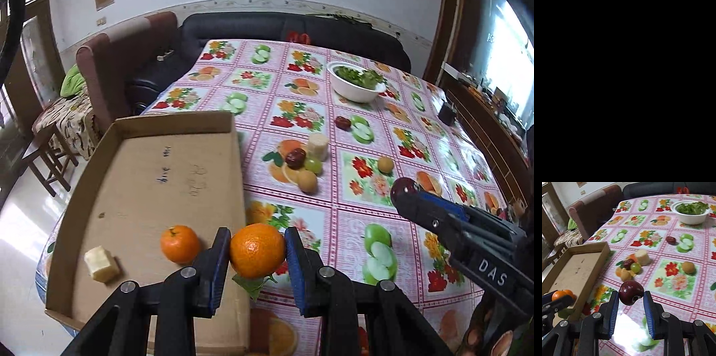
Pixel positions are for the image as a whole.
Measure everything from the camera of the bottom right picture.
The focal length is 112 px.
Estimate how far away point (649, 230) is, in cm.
38.2
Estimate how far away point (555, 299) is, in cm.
15.2
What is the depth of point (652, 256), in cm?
29.4
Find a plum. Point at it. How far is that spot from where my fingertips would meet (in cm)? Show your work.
Where the fingertips would meet: at (631, 296), depth ≈ 12.9 cm
Plum: at (631, 293), depth ≈ 11.7 cm
Forward = object depth - fingertip depth = 11.7 - 12.9 = -1.2 cm
Right of the fingertips ≈ 0.0 cm
Down from the fingertips ≈ -0.7 cm
Distance = √(forward² + right² + down²) = √((-1.2)² + 0.0² + (-0.7)²) = 1.4 cm
